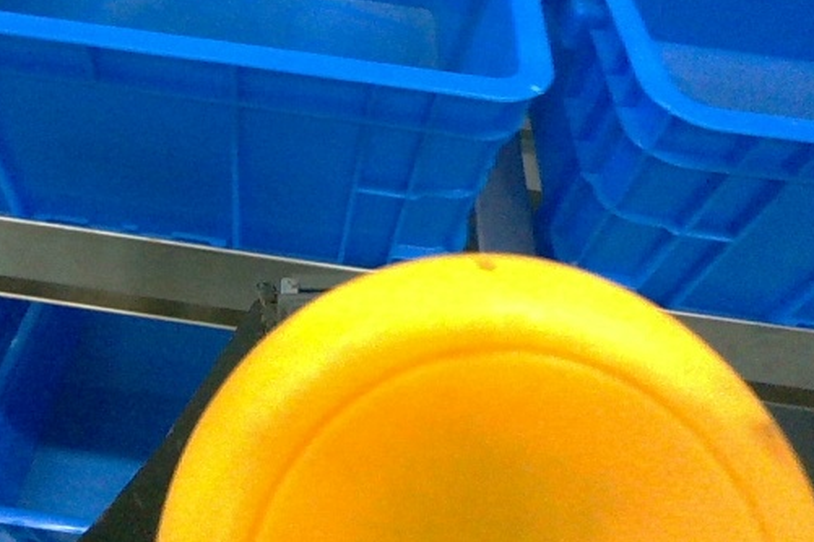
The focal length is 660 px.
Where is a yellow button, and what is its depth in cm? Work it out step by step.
Position in the image: (499, 421)
Edges: (212, 400), (759, 400)
Span in the image = 759 - 212 = 547 px
True span ≈ 6.1 cm
Depth = focal length · true span / span in the image = 660 · 6.1 / 547 = 7.4 cm
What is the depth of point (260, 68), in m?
0.282
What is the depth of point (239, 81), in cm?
29.4
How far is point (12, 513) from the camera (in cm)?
65.1
